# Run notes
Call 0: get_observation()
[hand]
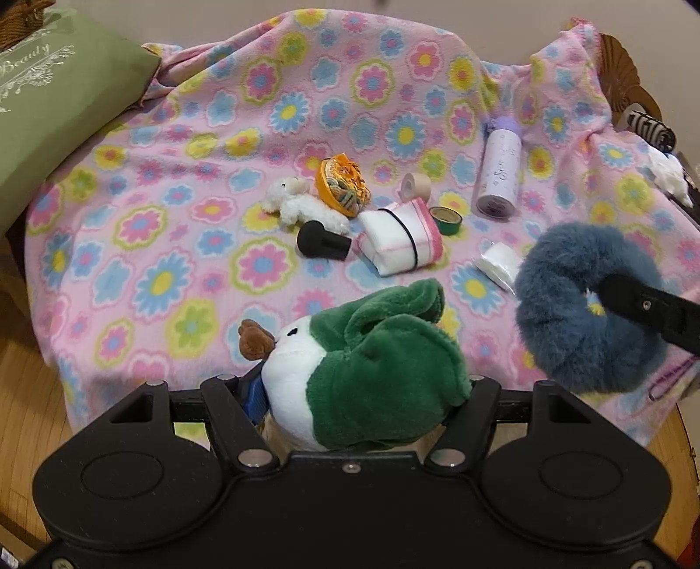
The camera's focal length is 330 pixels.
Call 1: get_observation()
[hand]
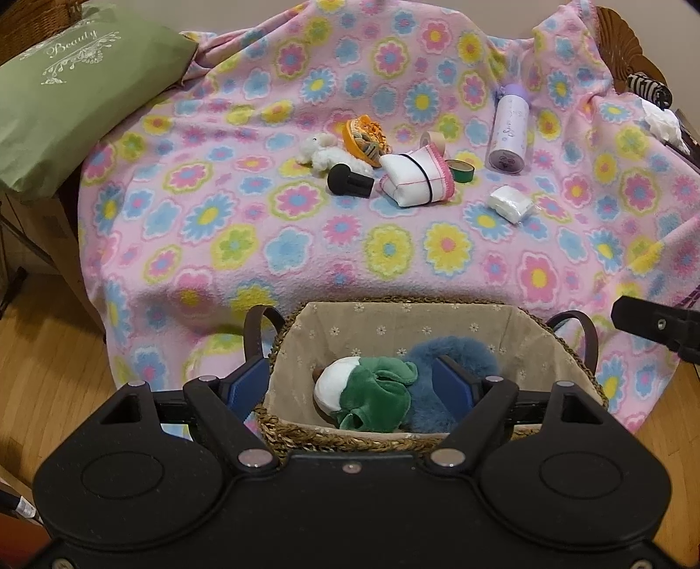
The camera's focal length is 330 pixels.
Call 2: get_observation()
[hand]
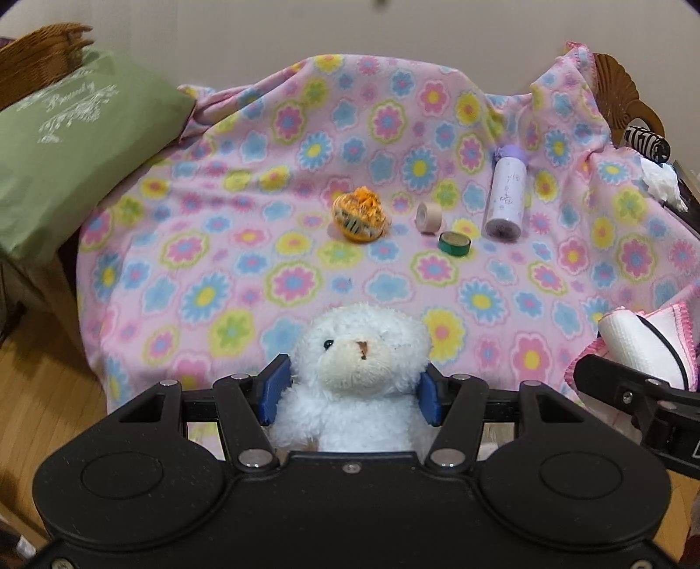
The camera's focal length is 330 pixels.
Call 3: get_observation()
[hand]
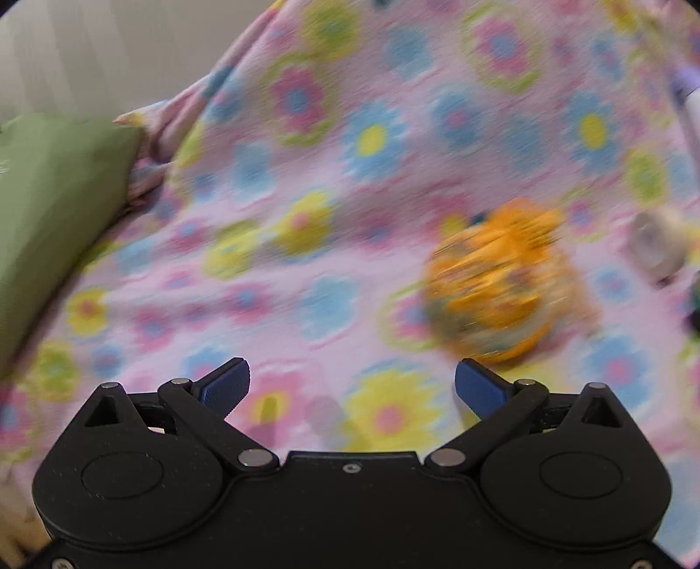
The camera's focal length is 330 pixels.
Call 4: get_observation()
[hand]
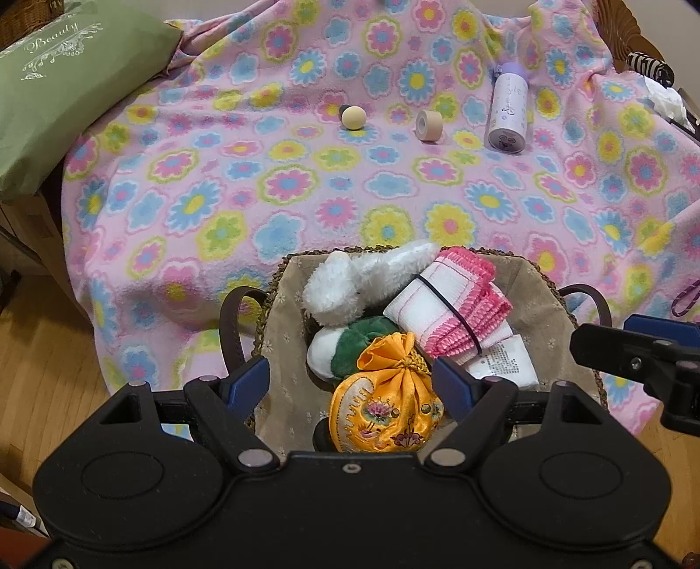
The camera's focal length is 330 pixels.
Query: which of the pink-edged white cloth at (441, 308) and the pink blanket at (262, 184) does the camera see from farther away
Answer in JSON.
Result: {"value": "pink blanket"}
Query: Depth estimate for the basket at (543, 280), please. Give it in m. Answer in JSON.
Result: {"value_m": 0.254}
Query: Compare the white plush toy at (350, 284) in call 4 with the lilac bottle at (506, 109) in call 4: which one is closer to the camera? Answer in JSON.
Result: {"value": "white plush toy"}
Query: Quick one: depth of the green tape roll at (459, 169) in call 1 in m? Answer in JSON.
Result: {"value_m": 0.431}
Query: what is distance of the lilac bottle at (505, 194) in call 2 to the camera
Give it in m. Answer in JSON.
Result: {"value_m": 0.485}
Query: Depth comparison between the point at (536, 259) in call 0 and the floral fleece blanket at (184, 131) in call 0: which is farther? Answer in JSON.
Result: {"value": "floral fleece blanket at (184, 131) in call 0"}
